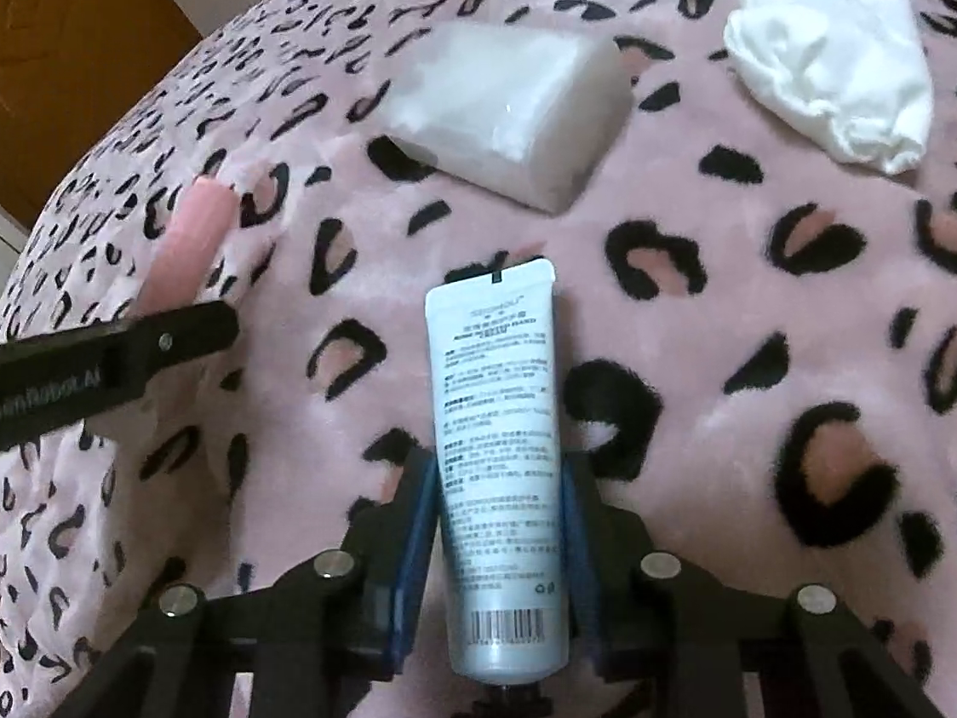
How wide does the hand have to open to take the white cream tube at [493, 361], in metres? It's about 0.025 metres across.
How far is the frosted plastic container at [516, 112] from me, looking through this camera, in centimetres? 16.0 centimetres, roughly.
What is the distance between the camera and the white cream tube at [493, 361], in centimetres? It's 12.2 centimetres away.
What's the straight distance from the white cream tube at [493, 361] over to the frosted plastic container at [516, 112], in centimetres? Estimated: 8.7 centimetres.
